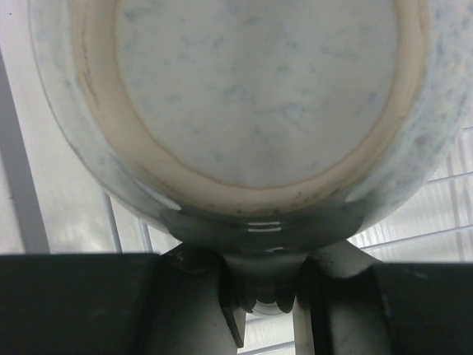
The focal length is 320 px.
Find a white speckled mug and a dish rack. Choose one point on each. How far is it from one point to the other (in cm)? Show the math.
White speckled mug: pixel (264, 104), depth: about 6.9 cm
Dish rack: pixel (466, 217), depth: about 21.9 cm
Gap across the image: about 14.7 cm
Depth gap = 21.9 - 6.9 = 15.0 cm
Total distance = sqrt(gap across the image^2 + depth gap^2) = sqrt(14.7^2 + 15.0^2) = 21.0 cm
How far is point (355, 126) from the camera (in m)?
0.070
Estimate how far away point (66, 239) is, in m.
0.195
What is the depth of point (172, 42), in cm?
6.8
